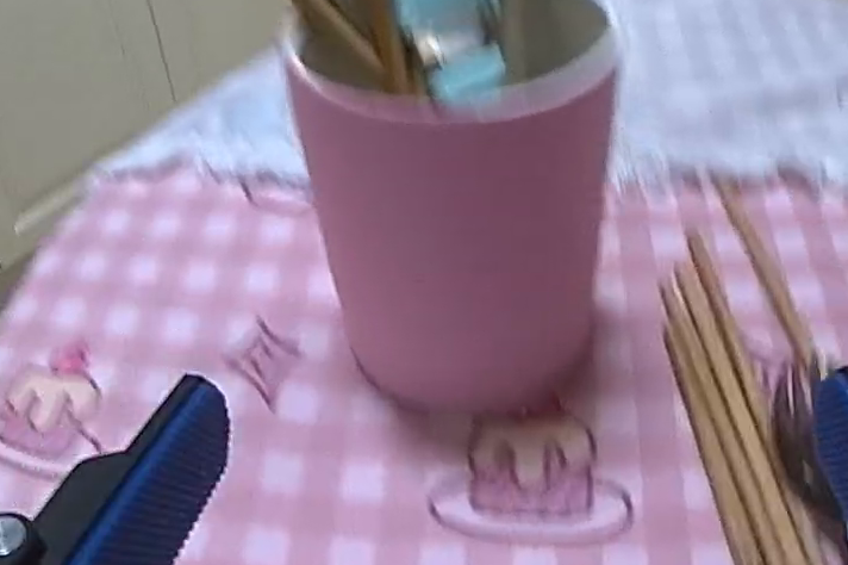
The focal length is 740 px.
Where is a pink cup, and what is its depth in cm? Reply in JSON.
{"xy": [461, 223], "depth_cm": 16.1}
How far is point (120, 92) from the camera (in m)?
1.112
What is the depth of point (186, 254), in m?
0.256
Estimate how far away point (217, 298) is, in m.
0.241
